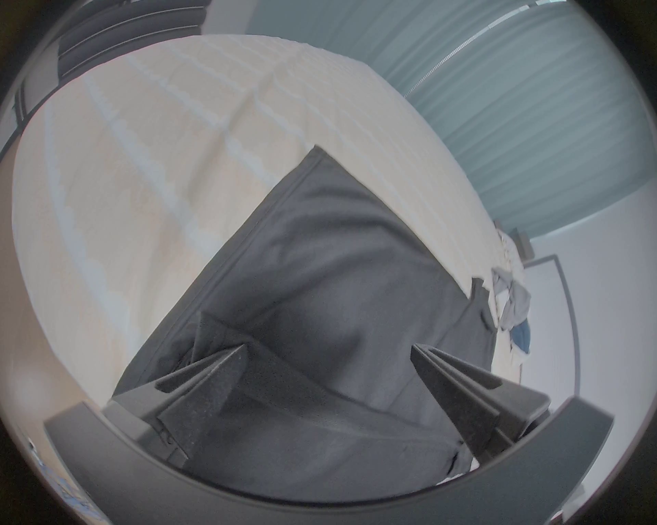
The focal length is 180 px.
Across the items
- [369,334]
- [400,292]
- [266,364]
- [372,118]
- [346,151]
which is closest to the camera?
[266,364]

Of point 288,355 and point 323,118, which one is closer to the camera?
point 288,355

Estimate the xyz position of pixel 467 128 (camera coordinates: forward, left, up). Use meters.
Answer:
(0.861, -0.996, 0.954)

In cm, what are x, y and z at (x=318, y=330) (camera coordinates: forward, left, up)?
(12.4, 0.7, -5.0)

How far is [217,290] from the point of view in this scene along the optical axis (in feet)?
0.325

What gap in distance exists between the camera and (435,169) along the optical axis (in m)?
0.435

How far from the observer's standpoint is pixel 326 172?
174 mm

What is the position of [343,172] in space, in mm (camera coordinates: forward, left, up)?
(186, -18, 100)

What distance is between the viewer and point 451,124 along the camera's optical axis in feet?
2.949

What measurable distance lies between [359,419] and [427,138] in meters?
0.866

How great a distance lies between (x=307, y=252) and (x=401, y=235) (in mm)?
132

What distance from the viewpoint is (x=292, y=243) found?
0.134 meters

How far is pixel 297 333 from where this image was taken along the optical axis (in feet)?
0.380

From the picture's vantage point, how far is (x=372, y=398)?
12.8 cm

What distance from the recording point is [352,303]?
5.77 inches

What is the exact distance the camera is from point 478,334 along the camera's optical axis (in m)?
0.295

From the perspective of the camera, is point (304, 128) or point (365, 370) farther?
point (304, 128)

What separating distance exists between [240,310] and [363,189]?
176 millimetres

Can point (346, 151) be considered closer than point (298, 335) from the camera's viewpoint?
No

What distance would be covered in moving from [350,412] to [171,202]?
206 millimetres

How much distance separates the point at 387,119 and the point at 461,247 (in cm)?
37.1

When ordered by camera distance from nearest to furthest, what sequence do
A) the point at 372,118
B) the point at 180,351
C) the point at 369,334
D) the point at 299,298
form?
the point at 180,351 → the point at 299,298 → the point at 369,334 → the point at 372,118

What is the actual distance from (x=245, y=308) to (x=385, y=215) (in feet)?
0.572
